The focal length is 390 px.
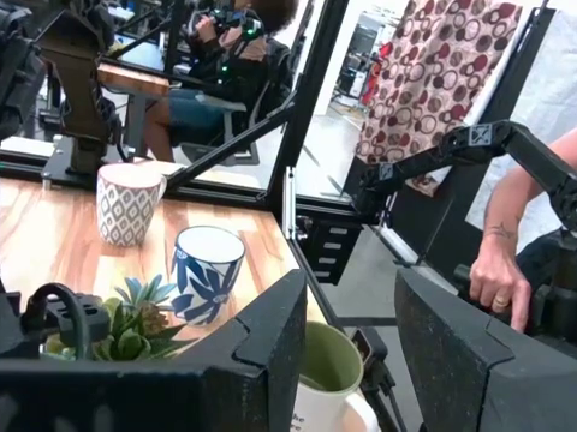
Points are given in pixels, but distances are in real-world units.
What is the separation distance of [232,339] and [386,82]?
3192 millimetres

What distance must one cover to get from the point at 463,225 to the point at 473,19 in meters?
1.29

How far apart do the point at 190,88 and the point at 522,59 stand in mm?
1831

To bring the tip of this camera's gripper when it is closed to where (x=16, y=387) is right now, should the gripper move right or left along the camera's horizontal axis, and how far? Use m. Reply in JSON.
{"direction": "left", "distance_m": 0.043}

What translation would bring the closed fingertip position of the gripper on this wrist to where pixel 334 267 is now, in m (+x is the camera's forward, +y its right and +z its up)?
(0.855, 0.097, -0.107)

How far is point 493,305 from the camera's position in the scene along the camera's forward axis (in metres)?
0.48

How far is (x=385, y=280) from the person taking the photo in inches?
95.85

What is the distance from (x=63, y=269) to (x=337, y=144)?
354.7 cm

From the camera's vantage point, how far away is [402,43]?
285.0 centimetres

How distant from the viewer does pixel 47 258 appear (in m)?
0.54

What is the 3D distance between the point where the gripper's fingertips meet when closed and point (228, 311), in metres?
0.46

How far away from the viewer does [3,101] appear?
0.22 m

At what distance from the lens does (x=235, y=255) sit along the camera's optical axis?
1.578ft

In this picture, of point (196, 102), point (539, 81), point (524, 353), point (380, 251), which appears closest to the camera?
point (524, 353)

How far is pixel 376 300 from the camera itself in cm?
220.1

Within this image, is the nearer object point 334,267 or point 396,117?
point 334,267

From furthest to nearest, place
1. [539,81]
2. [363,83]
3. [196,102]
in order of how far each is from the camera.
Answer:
[363,83] → [539,81] → [196,102]

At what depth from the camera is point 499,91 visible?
222.7cm

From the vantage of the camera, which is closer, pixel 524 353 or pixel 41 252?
pixel 524 353

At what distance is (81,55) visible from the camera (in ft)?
1.54

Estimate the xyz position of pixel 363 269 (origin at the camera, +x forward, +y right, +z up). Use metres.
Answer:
(2.495, 0.490, -0.348)

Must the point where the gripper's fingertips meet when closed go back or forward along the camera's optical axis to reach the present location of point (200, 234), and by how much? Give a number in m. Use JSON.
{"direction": "forward", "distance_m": 0.396}

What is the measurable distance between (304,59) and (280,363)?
754 millimetres

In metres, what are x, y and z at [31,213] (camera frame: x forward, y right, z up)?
(0.622, -0.389, 0.004)

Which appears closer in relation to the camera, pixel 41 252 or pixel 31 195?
pixel 41 252

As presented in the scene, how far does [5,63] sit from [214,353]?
23.7 centimetres

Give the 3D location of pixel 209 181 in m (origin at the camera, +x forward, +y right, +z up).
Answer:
(0.868, -0.170, 0.074)
